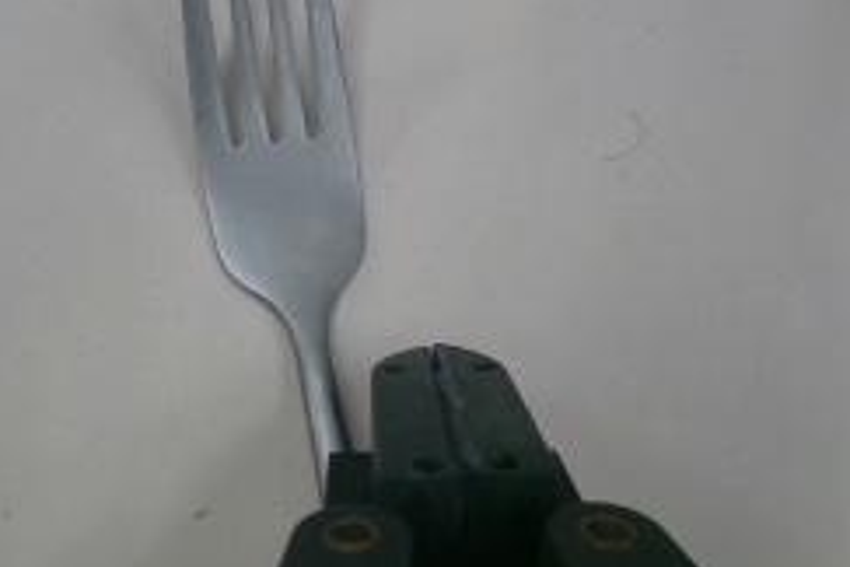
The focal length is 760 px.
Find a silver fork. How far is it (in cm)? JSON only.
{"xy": [281, 173], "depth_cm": 12.1}
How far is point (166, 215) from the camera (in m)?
0.12
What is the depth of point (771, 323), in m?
0.13
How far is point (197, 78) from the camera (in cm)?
12.1
